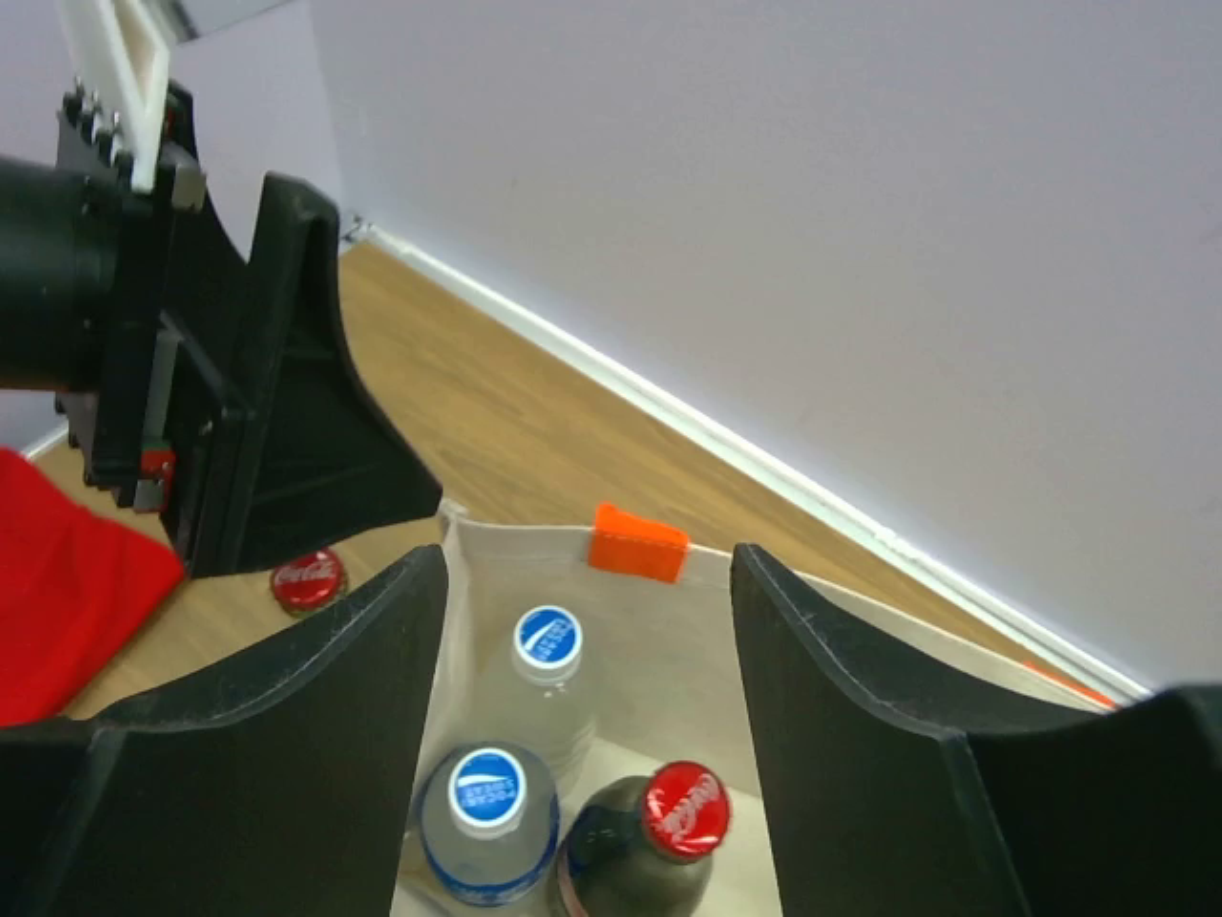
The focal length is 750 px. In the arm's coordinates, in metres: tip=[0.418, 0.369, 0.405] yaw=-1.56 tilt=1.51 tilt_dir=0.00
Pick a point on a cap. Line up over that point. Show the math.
Cap: at (684, 816)
Going straight down, the gripper lands at: (544, 799)
Gap right in the image ≈ 0.038 m
Gap up in the image ≈ -0.026 m
Image right, in the arm's axes = (cos(yaw), sin(yaw)) = (cos(-1.56), sin(-1.56)) = (0.011, -1.000)
Image up, in the arm's axes = (-sin(yaw), cos(yaw)) = (1.000, 0.011)
Move = gap right × image right + gap up × image up = 0.038 × (0.011, -1.000) + (-0.026) × (1.000, 0.011) = (-0.026, -0.038) m
Goal = tip + move = (0.418, 0.369) + (-0.026, -0.038) = (0.392, 0.331) m
Distance to move = √((-0.026)² + (-0.038)²) = 0.046 m
Lined up to begin with (within 0.02 m)? 0.046 ≥ 0.02, so no
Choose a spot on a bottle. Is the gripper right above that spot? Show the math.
Bottle: at (489, 807)
Going straight down, the gripper lands at: (544, 799)
Gap right in the image ≈ -0.022 m
Gap up in the image ≈ -0.010 m
Image right, in the arm's axes = (cos(yaw), sin(yaw)) = (cos(-1.56), sin(-1.56)) = (0.011, -1.000)
Image up, in the arm's axes = (-sin(yaw), cos(yaw)) = (1.000, 0.011)
Move = gap right × image right + gap up × image up = -0.022 × (0.011, -1.000) + (-0.010) × (1.000, 0.011) = (-0.010, 0.022) m
Goal = tip + move = (0.418, 0.369) + (-0.010, 0.022) = (0.408, 0.391) m
Distance to move = √((-0.010)² + 0.022²) = 0.024 m
Lined up (within 0.02 m)? 0.024 ≥ 0.02, so no
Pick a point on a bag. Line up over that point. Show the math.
Bag: at (659, 654)
Going straight down, the gripper lands at: (544, 799)
Gap right in the image ≈ 0.057 m
Gap up in the image ≈ 0.079 m
Image right, in the arm's axes = (cos(yaw), sin(yaw)) = (cos(-1.56), sin(-1.56)) = (0.011, -1.000)
Image up, in the arm's axes = (-sin(yaw), cos(yaw)) = (1.000, 0.011)
Move = gap right × image right + gap up × image up = 0.057 × (0.011, -1.000) + 0.079 × (1.000, 0.011) = (0.080, -0.056) m
Goal = tip + move = (0.418, 0.369) + (0.080, -0.056) = (0.498, 0.313) m
Distance to move = √(0.080² + (-0.056)²) = 0.098 m
Lined up to begin with (within 0.02 m)? 0.098 ≥ 0.02, so no
